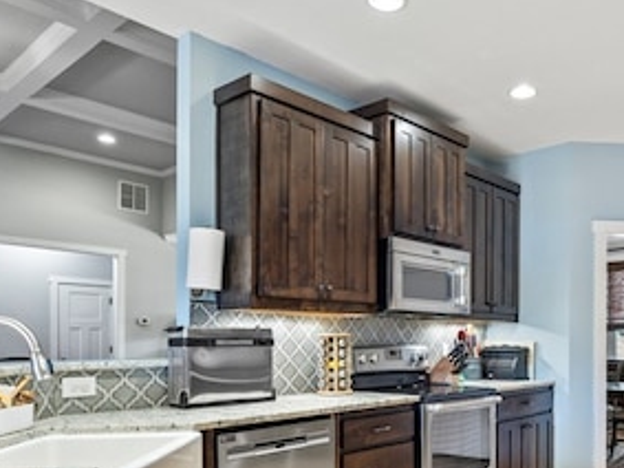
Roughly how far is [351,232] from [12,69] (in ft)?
8.97

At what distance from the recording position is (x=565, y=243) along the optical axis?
423cm

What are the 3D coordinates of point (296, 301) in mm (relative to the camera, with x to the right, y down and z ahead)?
(-51, 367, 3086)

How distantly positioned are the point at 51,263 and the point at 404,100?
4.37 meters

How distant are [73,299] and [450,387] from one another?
452 cm

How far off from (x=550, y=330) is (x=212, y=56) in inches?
116

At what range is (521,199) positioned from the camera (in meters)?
4.62

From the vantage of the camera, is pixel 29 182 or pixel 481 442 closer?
pixel 481 442

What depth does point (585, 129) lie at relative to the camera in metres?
4.07

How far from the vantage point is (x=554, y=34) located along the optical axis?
2.88 meters

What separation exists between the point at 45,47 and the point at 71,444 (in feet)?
9.31

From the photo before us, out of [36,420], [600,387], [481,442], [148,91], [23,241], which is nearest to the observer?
[36,420]

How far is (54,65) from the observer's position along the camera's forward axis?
14.1ft

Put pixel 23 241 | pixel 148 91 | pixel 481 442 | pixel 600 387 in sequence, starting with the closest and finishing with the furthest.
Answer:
pixel 481 442
pixel 600 387
pixel 148 91
pixel 23 241

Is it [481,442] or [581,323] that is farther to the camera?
[581,323]

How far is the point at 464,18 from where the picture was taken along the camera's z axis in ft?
9.31

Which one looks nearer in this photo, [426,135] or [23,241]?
[426,135]

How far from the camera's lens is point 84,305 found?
669cm

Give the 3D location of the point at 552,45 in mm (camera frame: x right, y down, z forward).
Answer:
(1267, -968, 2988)

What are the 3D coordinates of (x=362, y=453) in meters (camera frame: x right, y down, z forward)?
(0.26, 1.10, 2.78)

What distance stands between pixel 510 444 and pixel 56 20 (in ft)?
12.2

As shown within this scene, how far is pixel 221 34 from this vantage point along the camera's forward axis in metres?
3.23

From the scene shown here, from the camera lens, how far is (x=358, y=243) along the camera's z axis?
134 inches
